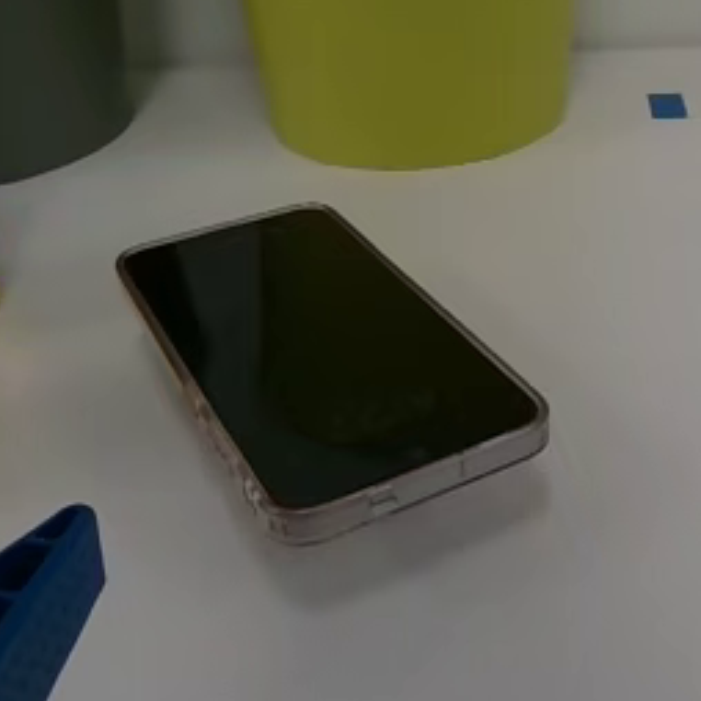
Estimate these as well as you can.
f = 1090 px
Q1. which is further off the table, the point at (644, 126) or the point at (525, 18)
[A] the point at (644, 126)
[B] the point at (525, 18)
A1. B

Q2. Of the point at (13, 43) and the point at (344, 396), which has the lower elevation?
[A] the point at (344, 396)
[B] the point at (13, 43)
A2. A

